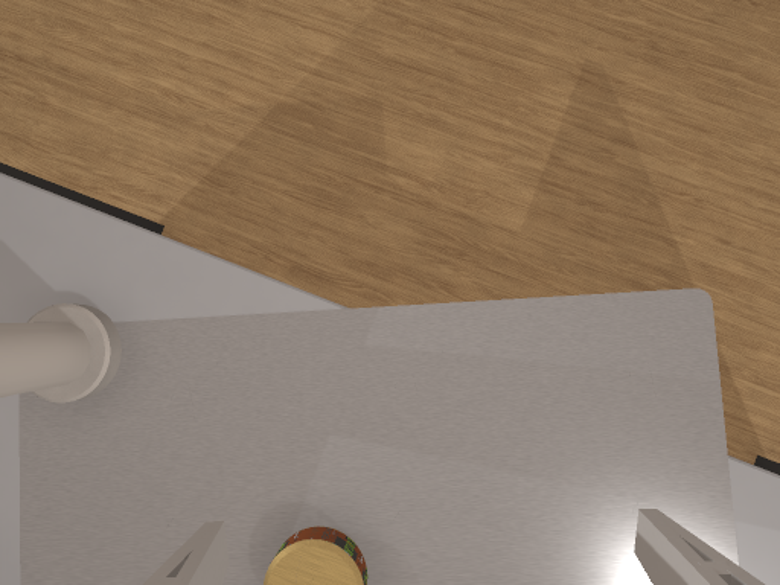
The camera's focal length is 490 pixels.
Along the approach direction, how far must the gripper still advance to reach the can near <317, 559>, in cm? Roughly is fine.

about 24 cm

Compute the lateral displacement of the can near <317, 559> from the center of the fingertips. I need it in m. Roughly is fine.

0.07 m to the left

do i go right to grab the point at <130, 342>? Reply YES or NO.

NO

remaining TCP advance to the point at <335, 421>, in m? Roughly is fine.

about 0.31 m

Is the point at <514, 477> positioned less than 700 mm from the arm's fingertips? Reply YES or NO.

YES

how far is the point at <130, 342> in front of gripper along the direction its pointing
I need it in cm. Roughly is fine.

about 34 cm

